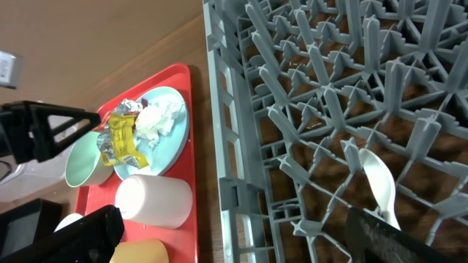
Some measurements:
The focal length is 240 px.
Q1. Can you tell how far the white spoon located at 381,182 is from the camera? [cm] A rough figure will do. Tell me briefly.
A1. It's about 20 centimetres away.

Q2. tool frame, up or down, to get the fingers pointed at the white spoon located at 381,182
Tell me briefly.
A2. It's down in the gripper's frame.

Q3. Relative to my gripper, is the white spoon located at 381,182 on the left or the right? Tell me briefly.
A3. I'm going with right.

